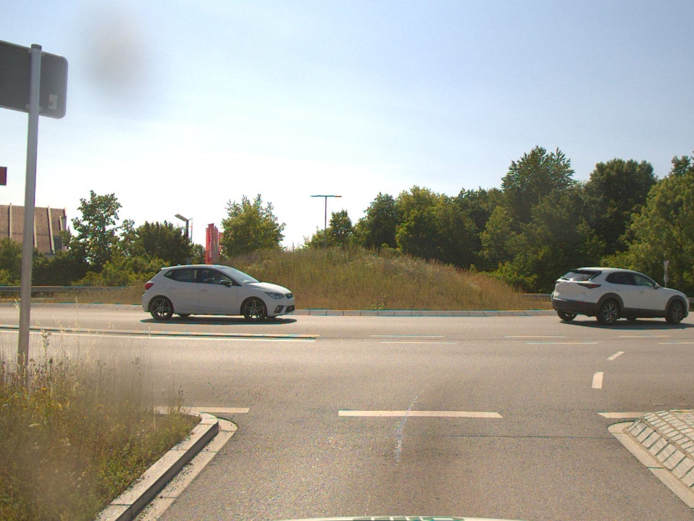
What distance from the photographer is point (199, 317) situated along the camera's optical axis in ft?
64.6

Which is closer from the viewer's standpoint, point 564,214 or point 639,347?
point 639,347

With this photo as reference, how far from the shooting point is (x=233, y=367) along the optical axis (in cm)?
991

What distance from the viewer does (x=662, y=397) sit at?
7.87 m

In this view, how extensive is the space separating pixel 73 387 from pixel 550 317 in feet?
58.0

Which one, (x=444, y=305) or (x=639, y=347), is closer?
(x=639, y=347)

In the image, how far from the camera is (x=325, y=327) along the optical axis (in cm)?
1671

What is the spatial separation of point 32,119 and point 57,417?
2.31 metres

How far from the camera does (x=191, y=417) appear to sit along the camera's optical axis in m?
6.05

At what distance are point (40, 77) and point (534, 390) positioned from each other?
20.0 feet

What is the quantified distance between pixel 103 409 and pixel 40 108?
243cm

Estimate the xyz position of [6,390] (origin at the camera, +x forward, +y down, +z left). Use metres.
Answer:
(5.06, 0.88, 2.41)

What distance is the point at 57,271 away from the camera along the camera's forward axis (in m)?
60.4

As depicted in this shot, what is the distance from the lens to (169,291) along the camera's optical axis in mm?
18664

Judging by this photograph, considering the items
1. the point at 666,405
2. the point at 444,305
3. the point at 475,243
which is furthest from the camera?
the point at 475,243

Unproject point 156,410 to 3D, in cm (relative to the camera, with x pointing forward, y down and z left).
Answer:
(640, 129, 172)

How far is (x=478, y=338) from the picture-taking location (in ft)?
47.0

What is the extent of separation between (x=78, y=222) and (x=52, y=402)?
6319cm

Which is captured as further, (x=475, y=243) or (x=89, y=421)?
(x=475, y=243)

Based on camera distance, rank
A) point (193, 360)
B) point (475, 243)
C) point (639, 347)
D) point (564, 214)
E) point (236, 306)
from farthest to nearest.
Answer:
point (475, 243) → point (564, 214) → point (236, 306) → point (639, 347) → point (193, 360)

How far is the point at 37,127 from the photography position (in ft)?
18.6

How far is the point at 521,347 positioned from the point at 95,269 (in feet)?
185

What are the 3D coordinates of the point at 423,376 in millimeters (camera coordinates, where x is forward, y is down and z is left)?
(9270, 1461, -1025)
